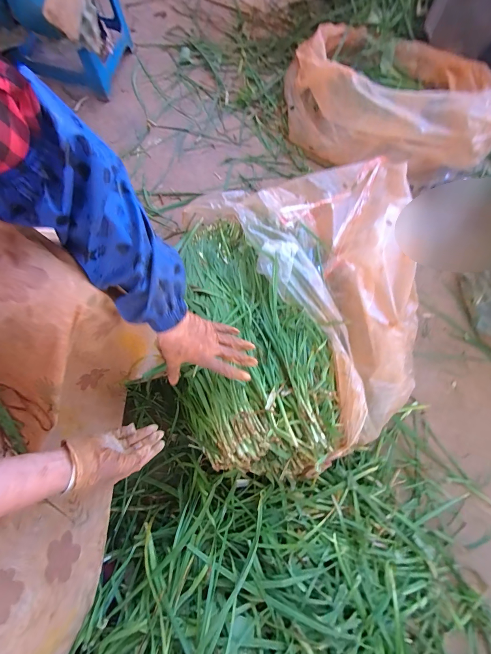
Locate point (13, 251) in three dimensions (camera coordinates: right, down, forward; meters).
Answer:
(-0.228, -0.074, 0.276)

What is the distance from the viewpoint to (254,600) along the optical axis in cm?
44.8

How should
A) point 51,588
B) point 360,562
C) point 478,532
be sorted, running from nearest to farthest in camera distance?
point 51,588
point 360,562
point 478,532

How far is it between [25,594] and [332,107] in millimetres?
1179

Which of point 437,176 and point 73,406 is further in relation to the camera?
point 437,176

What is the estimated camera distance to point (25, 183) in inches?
9.22

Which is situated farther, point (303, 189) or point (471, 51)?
point (471, 51)

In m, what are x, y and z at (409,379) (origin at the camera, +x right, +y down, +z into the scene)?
(0.343, 0.110, 0.587)

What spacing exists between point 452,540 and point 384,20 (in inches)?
53.03

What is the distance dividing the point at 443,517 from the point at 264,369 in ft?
1.735

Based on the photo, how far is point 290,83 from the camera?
31.54 inches

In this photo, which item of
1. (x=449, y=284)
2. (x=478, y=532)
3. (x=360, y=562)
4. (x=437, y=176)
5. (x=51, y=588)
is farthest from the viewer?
(x=437, y=176)

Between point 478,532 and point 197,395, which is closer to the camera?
point 197,395

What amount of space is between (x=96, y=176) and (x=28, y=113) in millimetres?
56

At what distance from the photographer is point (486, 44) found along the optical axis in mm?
777

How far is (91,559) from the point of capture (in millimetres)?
468

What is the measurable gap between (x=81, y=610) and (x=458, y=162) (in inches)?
49.49

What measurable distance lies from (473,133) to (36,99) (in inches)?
34.92

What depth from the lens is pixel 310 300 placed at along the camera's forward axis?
0.601 m

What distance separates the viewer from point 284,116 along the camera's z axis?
856mm

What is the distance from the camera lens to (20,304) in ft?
0.895

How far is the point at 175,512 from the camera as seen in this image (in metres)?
0.579

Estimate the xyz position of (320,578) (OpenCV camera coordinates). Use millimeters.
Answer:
(130, 436, 488)
